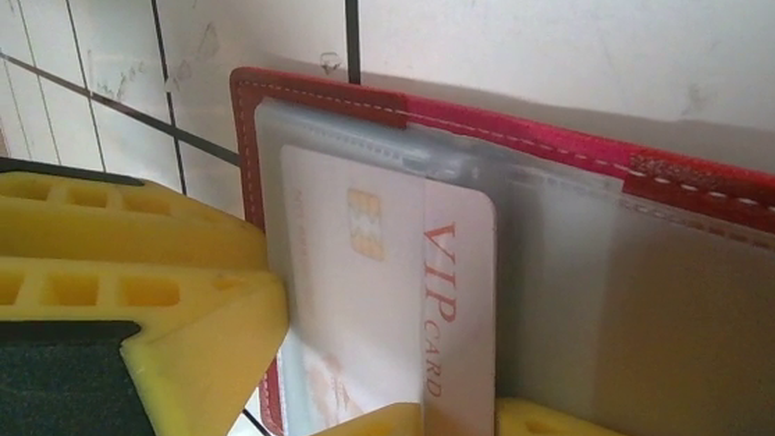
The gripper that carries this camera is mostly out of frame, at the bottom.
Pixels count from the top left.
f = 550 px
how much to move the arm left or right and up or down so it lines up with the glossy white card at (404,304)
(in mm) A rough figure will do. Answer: 9 left, then 19 up
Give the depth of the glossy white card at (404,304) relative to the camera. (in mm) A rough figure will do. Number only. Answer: 93
